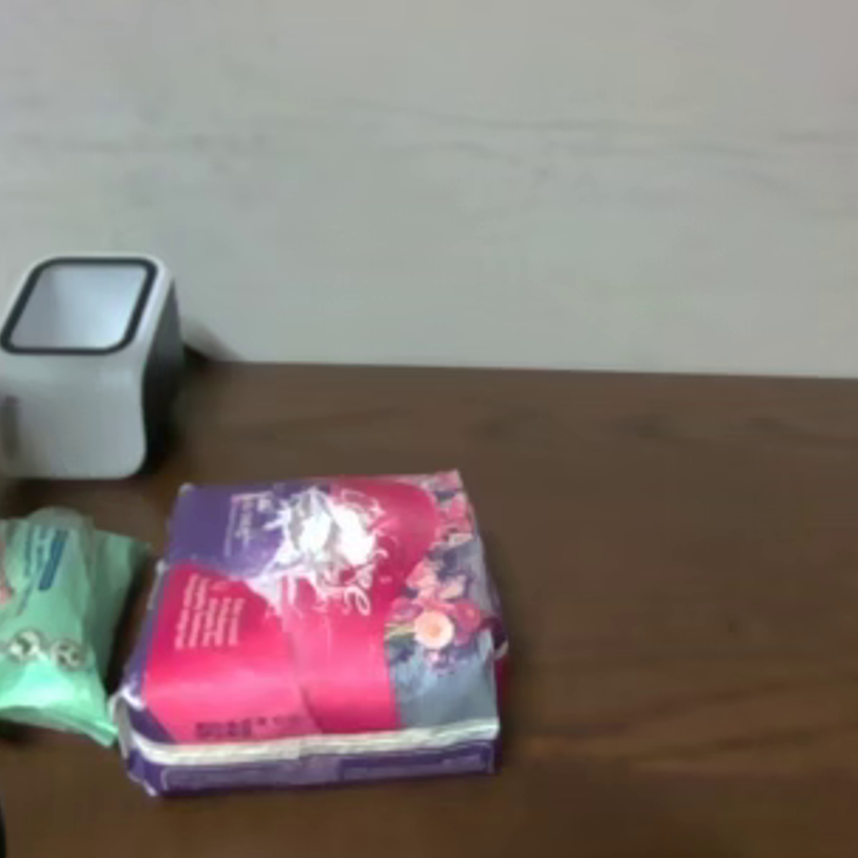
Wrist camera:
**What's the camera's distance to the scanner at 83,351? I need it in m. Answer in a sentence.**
The scanner at 83,351 sits 0.464 meters from the camera.

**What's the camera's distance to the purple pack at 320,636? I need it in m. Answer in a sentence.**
The purple pack at 320,636 sits 0.292 meters from the camera.

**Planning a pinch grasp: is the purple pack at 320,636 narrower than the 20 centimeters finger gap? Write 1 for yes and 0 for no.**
1

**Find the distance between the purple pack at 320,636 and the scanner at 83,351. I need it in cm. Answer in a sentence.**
Measured in 3D, the distance from the purple pack at 320,636 to the scanner at 83,351 is 25.5 centimeters.

